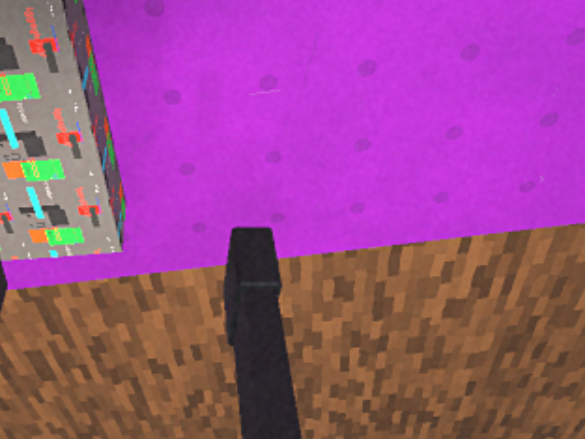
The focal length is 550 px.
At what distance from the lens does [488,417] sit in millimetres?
2203

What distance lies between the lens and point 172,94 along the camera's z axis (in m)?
0.311

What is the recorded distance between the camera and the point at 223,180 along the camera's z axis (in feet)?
1.199

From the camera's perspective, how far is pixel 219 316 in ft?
5.103

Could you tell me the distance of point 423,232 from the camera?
43.6 cm

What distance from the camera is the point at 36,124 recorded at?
25.5 centimetres

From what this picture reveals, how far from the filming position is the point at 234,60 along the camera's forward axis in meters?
0.304
